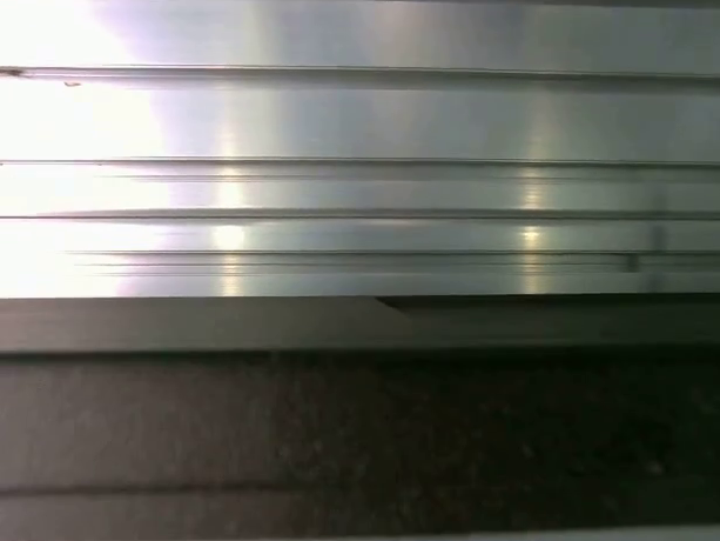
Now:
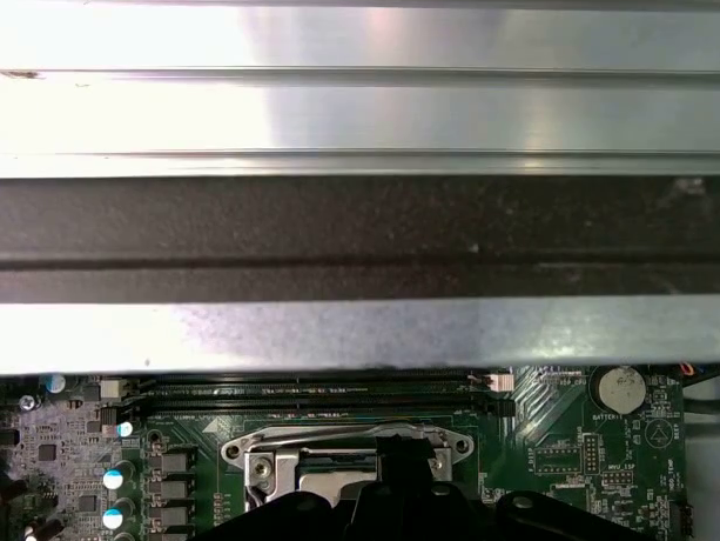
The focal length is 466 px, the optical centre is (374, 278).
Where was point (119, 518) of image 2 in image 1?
out of view
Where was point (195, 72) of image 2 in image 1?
[192, 72]
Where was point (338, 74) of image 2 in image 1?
[343, 76]
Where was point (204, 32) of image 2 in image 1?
[202, 29]
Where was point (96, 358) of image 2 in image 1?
out of view
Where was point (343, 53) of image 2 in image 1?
[348, 53]
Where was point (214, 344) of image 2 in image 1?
out of view
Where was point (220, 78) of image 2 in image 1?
[218, 78]
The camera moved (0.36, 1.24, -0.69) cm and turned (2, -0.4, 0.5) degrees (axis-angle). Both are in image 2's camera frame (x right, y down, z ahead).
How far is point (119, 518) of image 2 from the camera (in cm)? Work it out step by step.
Match in image 1: out of view, so can't triangulate
Estimated depth ≈ 17.8 cm
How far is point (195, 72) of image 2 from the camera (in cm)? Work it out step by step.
Match in image 1: (192, 72)
Lens distortion: small
With the camera's turn undone = (192, 72) rotated by (-2, 0.4, -0.5) degrees = (197, 93)
Shift in y = 93 - 72 = 21 px
Pixels from centre = 93 - 278 = -185 px
Depth = (focal length · move down - pixels from centre · move ahead) / shift = (466 · 1.24 - (-185) · (-0.69)) / 21 = (577.84 - 127.65) / 21 = 450.19 / 21 = 21.4 cm
